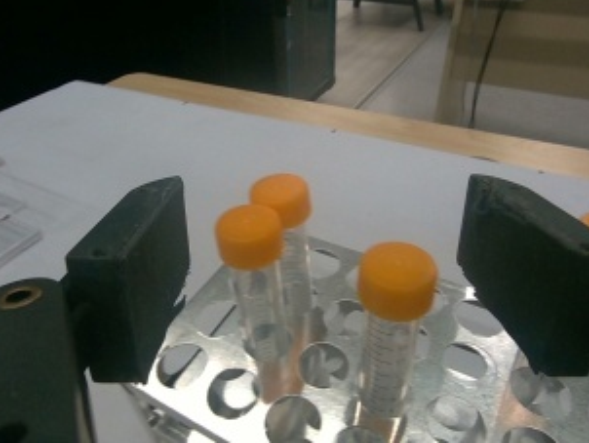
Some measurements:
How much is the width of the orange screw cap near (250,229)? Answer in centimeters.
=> Probably around 1.9 cm.
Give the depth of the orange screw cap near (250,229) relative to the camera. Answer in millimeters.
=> I'd say 128 mm.
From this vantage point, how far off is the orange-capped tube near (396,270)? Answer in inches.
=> Depth: 4.3 in.
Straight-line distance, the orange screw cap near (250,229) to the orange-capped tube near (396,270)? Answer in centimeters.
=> 4.5 cm
